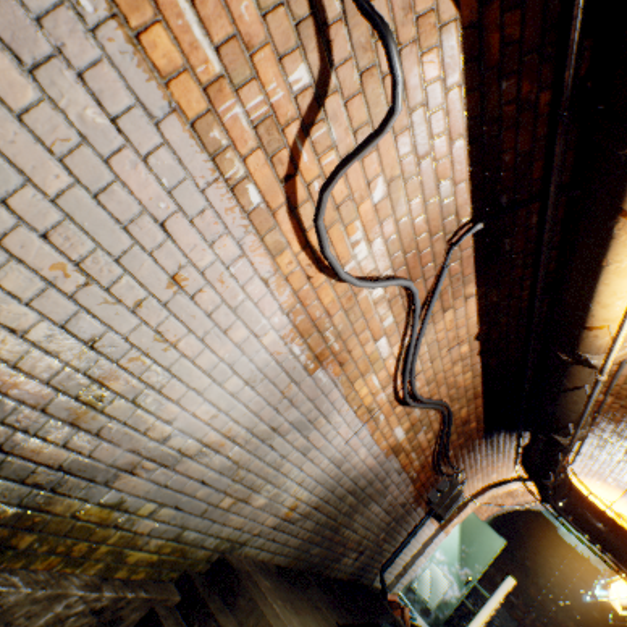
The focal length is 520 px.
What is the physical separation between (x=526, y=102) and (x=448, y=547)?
10.3m

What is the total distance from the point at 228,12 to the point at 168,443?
193 centimetres

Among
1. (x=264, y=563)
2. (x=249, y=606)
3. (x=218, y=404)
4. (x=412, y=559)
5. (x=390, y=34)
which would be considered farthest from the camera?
(x=412, y=559)

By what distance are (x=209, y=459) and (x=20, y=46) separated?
2.23m

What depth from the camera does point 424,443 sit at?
18.4 feet

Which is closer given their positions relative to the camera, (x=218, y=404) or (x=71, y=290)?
(x=71, y=290)

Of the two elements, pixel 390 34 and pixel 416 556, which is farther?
pixel 416 556

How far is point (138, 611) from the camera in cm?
316

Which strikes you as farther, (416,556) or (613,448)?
(416,556)

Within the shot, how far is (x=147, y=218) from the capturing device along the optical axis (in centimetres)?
174

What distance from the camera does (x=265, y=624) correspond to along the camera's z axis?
349 centimetres

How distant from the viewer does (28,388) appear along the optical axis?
1856 millimetres

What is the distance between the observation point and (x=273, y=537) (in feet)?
14.0

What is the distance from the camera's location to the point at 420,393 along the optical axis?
14.9 feet

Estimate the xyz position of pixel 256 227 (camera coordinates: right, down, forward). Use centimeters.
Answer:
(-23, -36, 208)

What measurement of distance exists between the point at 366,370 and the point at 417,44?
7.24ft

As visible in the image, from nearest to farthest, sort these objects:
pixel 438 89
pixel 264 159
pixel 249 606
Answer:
pixel 264 159 → pixel 438 89 → pixel 249 606

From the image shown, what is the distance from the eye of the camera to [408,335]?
3638mm

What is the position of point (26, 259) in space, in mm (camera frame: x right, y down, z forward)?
(-844, -168, 1562)

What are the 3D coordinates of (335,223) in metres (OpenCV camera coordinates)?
(0.11, -0.43, 2.38)

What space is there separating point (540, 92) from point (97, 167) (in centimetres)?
197

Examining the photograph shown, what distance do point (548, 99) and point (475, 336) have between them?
231 centimetres

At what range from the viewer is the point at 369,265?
9.11 ft
